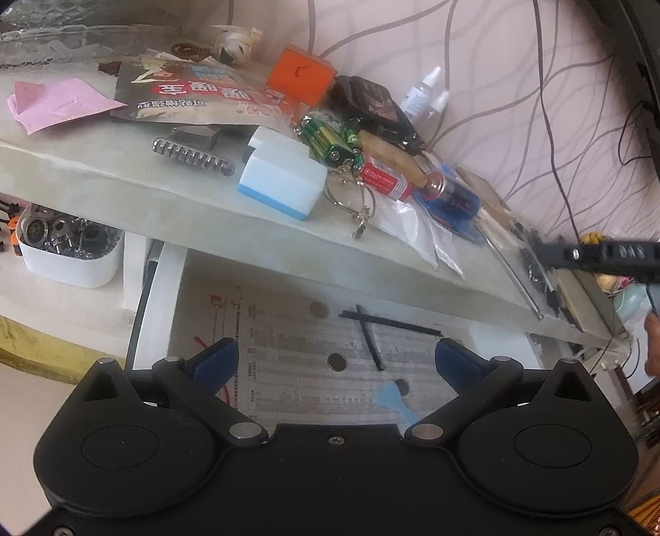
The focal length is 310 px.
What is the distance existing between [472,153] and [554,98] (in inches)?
10.12

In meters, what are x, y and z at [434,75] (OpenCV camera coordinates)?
(0.153, -0.295, 0.394)

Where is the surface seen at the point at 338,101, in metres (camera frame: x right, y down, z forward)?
(0.003, -0.203, 0.342)

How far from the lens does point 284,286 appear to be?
302 mm

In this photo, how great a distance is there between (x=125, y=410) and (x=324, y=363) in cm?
22.5

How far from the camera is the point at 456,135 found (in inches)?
20.78

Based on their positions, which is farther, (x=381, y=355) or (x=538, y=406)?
(x=381, y=355)

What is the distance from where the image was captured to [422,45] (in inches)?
15.65

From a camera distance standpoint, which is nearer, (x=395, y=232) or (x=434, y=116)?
(x=395, y=232)

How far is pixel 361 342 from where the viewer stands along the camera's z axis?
31.1 centimetres

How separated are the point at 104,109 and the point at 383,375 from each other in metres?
0.316

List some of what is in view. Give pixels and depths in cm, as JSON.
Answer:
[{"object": "snack packet", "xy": [193, 98], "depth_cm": 15.7}, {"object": "paper-lined open drawer", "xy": [288, 330], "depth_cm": 27.8}, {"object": "cluttered stone shelf", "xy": [123, 193], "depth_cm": 11.4}]

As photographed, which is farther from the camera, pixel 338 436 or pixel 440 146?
pixel 440 146

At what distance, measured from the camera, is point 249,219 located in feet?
0.455

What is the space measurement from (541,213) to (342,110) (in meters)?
0.679

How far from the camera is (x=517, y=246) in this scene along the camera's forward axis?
0.358m

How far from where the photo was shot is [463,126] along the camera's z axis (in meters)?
0.515

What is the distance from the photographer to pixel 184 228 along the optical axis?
0.442 feet
